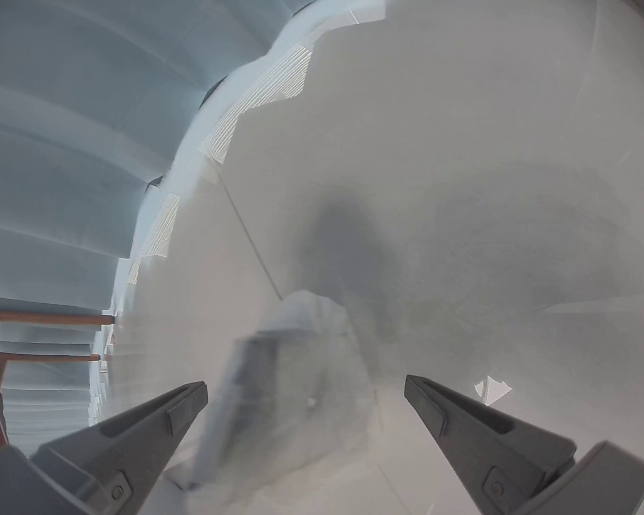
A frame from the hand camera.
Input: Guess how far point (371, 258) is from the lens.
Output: about 5.0 inches
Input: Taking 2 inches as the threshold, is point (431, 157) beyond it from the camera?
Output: yes
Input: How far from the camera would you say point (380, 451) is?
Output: about 3.7 inches
